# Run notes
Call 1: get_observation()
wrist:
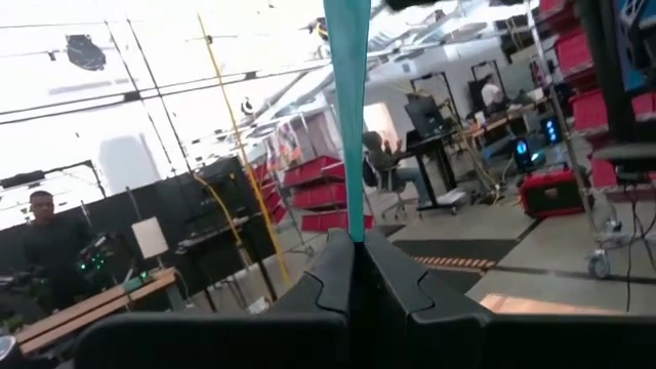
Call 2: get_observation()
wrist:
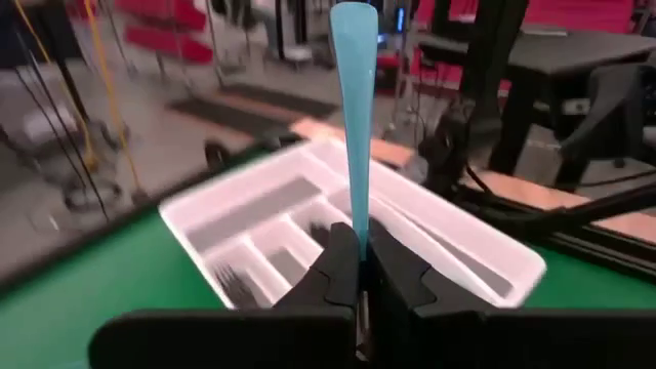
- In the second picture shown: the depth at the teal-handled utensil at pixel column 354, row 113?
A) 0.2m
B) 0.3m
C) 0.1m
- C) 0.1m
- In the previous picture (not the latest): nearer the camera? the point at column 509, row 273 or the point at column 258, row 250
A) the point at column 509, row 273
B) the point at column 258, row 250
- A) the point at column 509, row 273
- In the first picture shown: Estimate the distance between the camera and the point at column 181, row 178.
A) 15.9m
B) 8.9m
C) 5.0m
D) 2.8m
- D) 2.8m
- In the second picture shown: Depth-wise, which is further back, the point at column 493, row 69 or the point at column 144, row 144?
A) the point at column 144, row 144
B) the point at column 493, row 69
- A) the point at column 144, row 144
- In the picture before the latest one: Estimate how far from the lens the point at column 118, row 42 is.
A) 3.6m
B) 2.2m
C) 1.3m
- A) 3.6m
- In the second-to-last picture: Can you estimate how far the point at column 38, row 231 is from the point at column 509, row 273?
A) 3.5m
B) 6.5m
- A) 3.5m
